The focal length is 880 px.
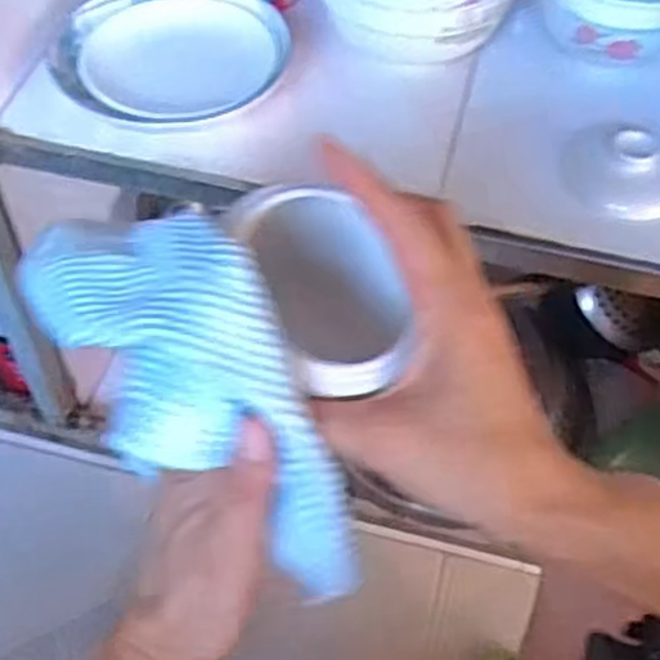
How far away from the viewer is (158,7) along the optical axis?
28.27 inches

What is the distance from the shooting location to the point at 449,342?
334 millimetres

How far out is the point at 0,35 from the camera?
26.27 inches

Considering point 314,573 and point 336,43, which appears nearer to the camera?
point 314,573

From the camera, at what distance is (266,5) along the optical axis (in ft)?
2.364

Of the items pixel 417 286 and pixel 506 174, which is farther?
pixel 506 174

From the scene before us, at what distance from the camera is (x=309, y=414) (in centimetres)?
32.5

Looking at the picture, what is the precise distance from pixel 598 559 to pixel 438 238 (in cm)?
13.5

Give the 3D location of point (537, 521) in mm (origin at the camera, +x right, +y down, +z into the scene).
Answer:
(75, 70, 320)

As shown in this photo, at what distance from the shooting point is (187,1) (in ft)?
2.367

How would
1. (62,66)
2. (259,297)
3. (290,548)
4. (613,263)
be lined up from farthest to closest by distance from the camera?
(62,66), (613,263), (290,548), (259,297)

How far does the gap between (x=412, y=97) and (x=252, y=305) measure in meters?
0.422

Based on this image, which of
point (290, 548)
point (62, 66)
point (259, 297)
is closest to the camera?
point (259, 297)

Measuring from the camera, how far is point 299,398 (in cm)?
31.9

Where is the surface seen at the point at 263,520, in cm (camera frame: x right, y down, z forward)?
(-2.6, 7.4, 34.2)

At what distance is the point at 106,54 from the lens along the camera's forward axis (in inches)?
26.84

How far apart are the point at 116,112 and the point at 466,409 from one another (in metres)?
0.425

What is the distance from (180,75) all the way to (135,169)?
0.085m

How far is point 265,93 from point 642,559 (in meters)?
0.485

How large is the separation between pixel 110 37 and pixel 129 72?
4.7cm

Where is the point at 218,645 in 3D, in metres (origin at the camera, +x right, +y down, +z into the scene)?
(-0.045, 0.127, 0.350)

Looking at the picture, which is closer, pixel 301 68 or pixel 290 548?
pixel 290 548

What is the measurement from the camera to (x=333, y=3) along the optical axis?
2.268ft
